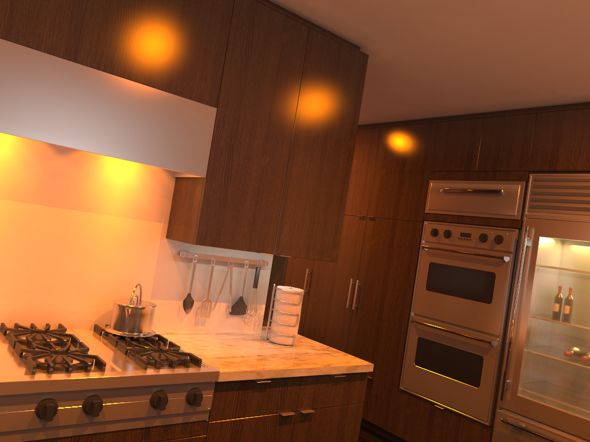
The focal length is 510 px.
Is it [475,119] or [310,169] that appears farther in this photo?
[475,119]

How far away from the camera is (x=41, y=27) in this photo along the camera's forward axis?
1.83m

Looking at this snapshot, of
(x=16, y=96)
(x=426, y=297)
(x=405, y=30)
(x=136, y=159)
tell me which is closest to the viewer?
(x=16, y=96)

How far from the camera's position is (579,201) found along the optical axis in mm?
3109

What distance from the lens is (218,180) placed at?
233 cm

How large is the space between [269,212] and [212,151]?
43 cm

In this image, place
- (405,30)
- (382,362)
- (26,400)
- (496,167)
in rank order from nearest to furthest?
(26,400) → (405,30) → (496,167) → (382,362)

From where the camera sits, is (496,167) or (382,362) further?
(382,362)

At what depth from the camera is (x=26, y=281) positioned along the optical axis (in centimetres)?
214

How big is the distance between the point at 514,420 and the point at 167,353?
2.33 metres

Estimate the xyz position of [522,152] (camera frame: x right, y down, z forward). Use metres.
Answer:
(1.53, -0.46, 3.43)

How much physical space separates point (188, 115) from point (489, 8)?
139cm

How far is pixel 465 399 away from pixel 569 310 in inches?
36.8

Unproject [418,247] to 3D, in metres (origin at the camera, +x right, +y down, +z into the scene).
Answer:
(0.96, 0.21, 3.98)

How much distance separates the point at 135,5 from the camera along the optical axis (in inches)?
80.3

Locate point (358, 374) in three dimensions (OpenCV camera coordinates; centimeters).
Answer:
(31, 76, 251)

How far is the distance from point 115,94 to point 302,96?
0.95m

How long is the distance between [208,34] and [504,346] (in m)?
2.65

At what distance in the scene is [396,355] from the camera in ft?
13.1

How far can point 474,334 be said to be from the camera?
3499mm

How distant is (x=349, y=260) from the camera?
4.53 meters

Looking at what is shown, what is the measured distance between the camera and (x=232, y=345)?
2.47 meters
